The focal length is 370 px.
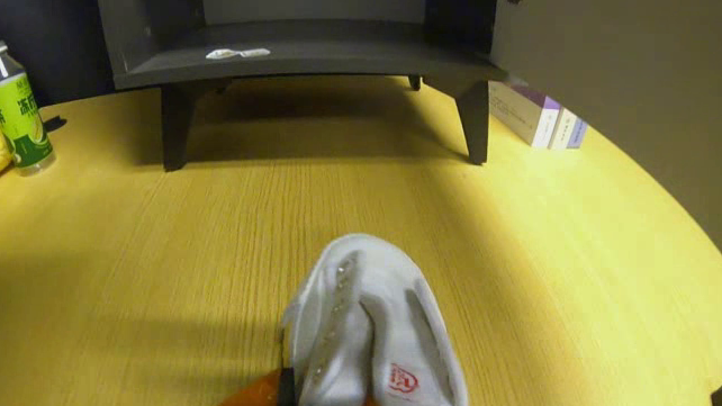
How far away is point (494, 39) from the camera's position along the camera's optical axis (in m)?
0.275

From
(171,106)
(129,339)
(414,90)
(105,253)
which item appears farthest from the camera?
(414,90)

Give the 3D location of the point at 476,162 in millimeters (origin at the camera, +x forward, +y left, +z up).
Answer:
(374, -122, 49)

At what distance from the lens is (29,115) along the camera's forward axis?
0.289m

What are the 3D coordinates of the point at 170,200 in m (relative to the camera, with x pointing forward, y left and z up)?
(0.291, 0.165, 0.004)

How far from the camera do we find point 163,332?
0.189 m

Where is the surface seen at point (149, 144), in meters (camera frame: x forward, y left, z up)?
(0.374, 0.244, 0.082)

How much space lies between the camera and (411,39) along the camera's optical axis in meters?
0.357

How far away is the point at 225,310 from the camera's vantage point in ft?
0.691

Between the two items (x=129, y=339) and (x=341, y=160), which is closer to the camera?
(x=129, y=339)

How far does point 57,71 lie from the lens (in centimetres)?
47.2

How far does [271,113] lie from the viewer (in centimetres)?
44.0

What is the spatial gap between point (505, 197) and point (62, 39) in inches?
29.32

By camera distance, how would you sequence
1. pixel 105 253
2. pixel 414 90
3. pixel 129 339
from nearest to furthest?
pixel 129 339, pixel 105 253, pixel 414 90

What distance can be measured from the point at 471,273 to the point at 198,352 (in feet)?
0.622

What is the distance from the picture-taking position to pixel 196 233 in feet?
0.858

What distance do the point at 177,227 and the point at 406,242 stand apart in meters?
0.179

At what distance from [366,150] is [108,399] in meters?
0.340

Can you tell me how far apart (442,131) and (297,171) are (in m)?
0.199

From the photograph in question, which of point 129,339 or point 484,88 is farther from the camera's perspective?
point 484,88

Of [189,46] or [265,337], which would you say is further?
[189,46]

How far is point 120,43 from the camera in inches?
9.29

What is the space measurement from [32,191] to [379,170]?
387mm
